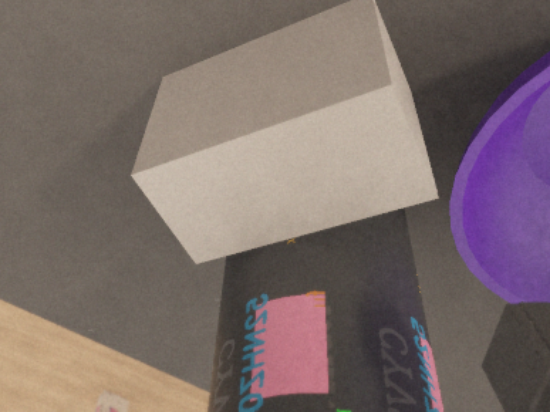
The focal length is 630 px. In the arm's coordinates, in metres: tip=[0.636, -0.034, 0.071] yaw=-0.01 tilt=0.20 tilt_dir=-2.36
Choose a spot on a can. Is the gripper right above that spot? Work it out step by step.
Can: pixel (326, 324)
Spot straight below the gripper: (226, 161)
Offset right in the image ≈ 0.026 m
Offset up in the image ≈ -0.020 m
Image right, in the arm's axes = (cos(yaw), sin(yaw)) = (cos(-0.01), sin(-0.01)) = (1.000, -0.010)
Image up, in the arm's axes = (-sin(yaw), cos(yaw)) = (0.010, 1.000)
Move = offset right · image right + offset up · image up = 0.026 · (1.000, -0.010) + (-0.020) · (0.010, 1.000) = (0.026, -0.020) m
Target = tip + move = (0.636, -0.034) + (0.026, -0.020) = (0.662, -0.054) m
Distance to move = √(0.026² + (-0.020)²) = 0.033 m
Lined up (within 0.02 m)? 0.033 ≥ 0.02, so no
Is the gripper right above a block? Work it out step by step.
Block: pixel (286, 137)
Spot straight below the gripper: (226, 161)
Offset right in the image ≈ 0.013 m
Offset up in the image ≈ 0.009 m
Image right, in the arm's axes = (cos(yaw), sin(yaw)) = (cos(-0.01), sin(-0.01)) = (1.000, -0.010)
Image up, in the arm's axes = (-sin(yaw), cos(yaw)) = (0.010, 1.000)
Move = offset right · image right + offset up · image up = 0.013 · (1.000, -0.010) + 0.009 · (0.010, 1.000) = (0.013, 0.009) m
Target = tip + move = (0.636, -0.034) + (0.013, 0.009) = (0.649, -0.025) m
Distance to move = √(0.013² + 0.009²) = 0.016 m
Lined up (within 0.02 m)? 0.016 < 0.02, so yes
